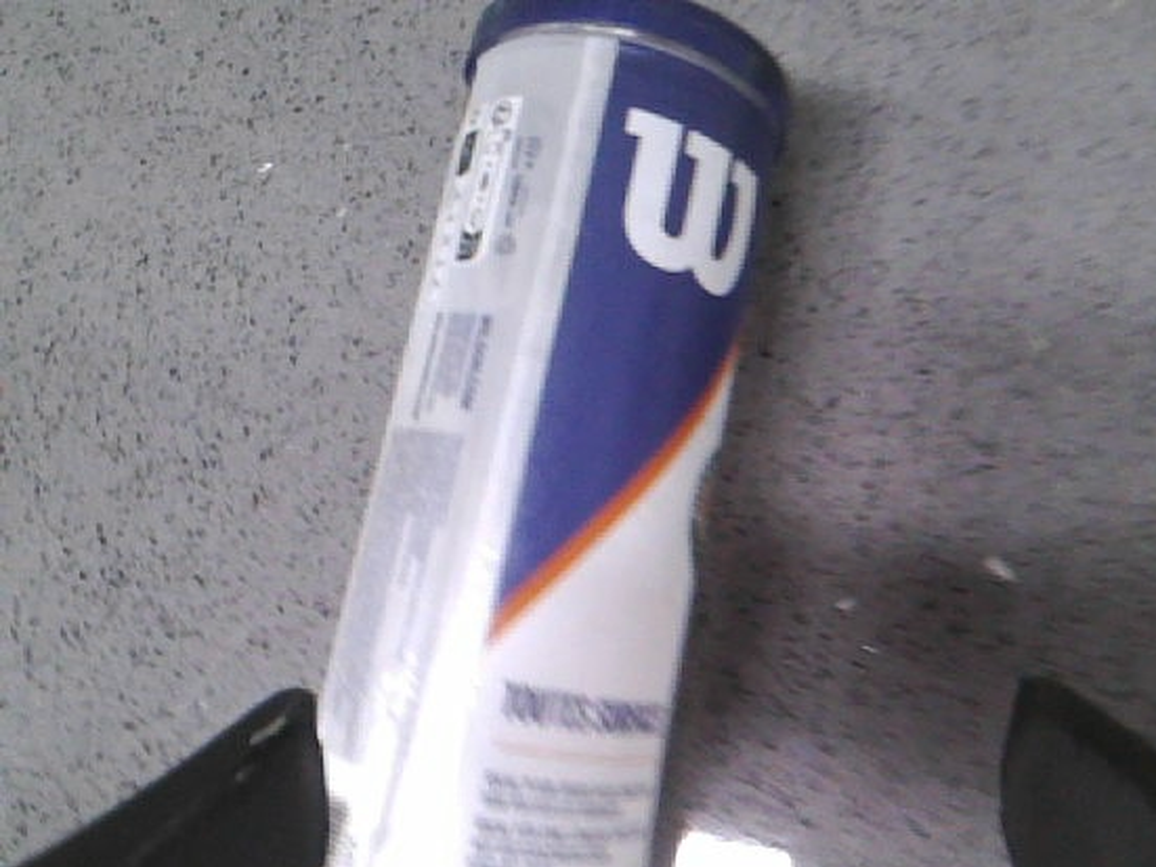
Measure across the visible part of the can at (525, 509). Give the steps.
Real size: about 6.6 cm
Edges: (375, 482), (688, 540)
Apparent size = sqrt((688 - 375)^2 + (540 - 482)^2) = 318 px
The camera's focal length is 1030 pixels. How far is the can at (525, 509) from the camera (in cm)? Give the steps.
Distance from the camera = focal length * real size / apparent size = 1030 * 6.6 / 318 = 21.4 cm
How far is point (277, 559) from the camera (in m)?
0.284
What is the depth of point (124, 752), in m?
0.281
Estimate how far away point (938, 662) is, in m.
0.255
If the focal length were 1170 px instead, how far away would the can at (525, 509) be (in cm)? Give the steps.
Distance from the camera = focal length * real size / apparent size = 1170 * 6.6 / 318 = 24.3 cm
